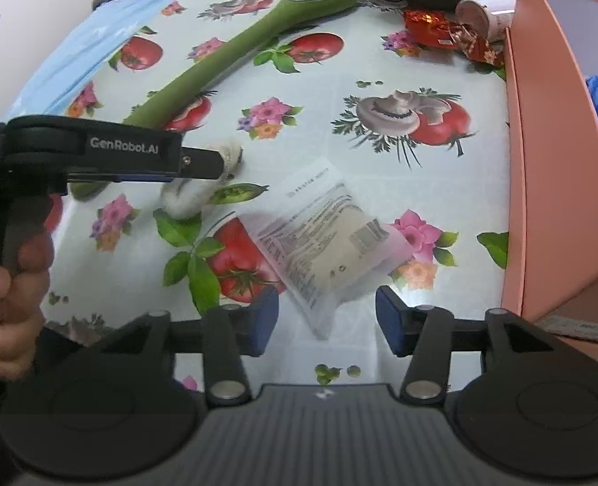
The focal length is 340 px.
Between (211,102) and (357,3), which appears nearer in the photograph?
(211,102)

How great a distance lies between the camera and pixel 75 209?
0.29 meters

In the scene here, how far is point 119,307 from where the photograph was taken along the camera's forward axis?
0.23 m

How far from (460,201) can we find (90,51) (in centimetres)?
67.0

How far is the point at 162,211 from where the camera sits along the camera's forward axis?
26.5 centimetres

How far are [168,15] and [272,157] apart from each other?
1.259 feet

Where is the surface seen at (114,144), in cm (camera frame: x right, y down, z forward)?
(-7.9, -3.9, 12.1)

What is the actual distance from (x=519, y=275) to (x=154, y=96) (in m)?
0.36

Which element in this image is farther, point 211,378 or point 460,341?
point 460,341

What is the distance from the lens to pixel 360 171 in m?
0.25

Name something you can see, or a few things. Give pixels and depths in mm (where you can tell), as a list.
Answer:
- pink box [560, 188]: 127 mm
- clear printed packet [321, 237]

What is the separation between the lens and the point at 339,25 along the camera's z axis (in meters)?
0.36

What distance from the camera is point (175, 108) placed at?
31.4cm

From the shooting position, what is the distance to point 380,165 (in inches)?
9.87

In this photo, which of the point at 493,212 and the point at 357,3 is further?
the point at 357,3

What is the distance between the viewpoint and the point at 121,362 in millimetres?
68

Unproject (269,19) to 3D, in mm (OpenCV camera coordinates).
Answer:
(-42, -274, 344)

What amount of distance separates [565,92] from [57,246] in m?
0.42
